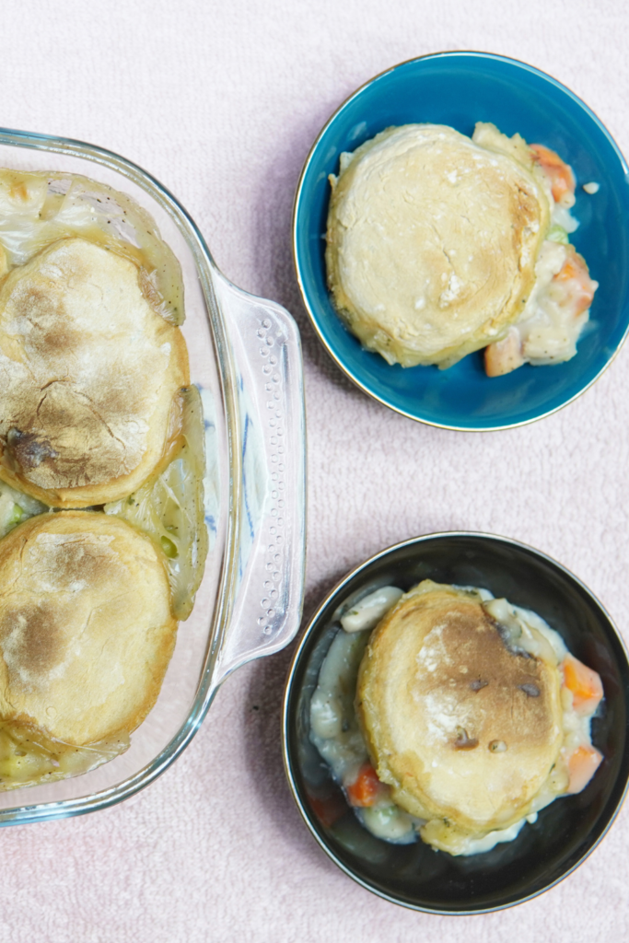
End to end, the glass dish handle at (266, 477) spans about 11.2 centimeters.
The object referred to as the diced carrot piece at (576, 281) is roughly 2.3 centimeters long.
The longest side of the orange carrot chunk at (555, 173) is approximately 2.4 centimeters.
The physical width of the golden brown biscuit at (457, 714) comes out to 6.6 centimeters.
